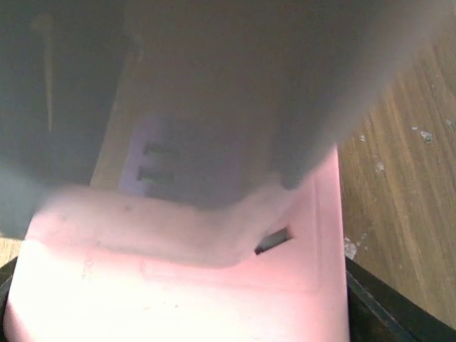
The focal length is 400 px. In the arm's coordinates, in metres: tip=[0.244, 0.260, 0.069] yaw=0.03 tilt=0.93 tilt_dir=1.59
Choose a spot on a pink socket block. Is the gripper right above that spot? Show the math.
Pink socket block: at (265, 315)
Where the gripper would land: (177, 270)
Offset right in the image ~ 0.014 m
Offset up in the image ~ -0.011 m
Image right, in the arm's axes = (cos(yaw), sin(yaw)) = (cos(0.03), sin(0.03)) = (1.000, 0.030)
Image up, in the arm's axes = (-sin(yaw), cos(yaw)) = (-0.030, 1.000)
Move = offset right * image right + offset up * image up = 0.014 * (1.000, 0.030) + (-0.011) * (-0.030, 1.000) = (0.014, -0.011) m
Goal = tip + move = (0.244, 0.260) + (0.014, -0.011) = (0.258, 0.249) m
Distance to move = sqrt(0.014**2 + (-0.011)**2) = 0.018 m
Lined up (within 0.02 m)? 0.018 < 0.02, so yes
